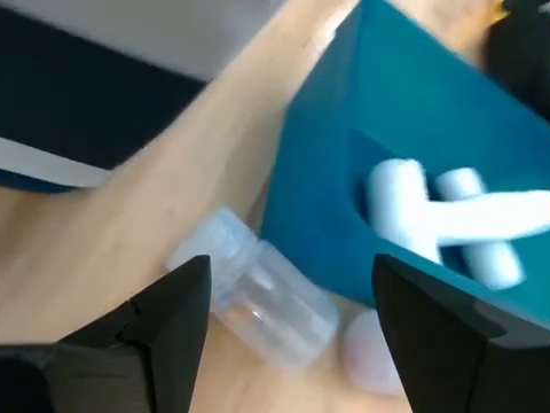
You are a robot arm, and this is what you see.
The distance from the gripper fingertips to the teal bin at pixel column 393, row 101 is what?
154 mm away.
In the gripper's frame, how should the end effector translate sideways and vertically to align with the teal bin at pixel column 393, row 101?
Shift 71 mm to the right and 41 mm up.
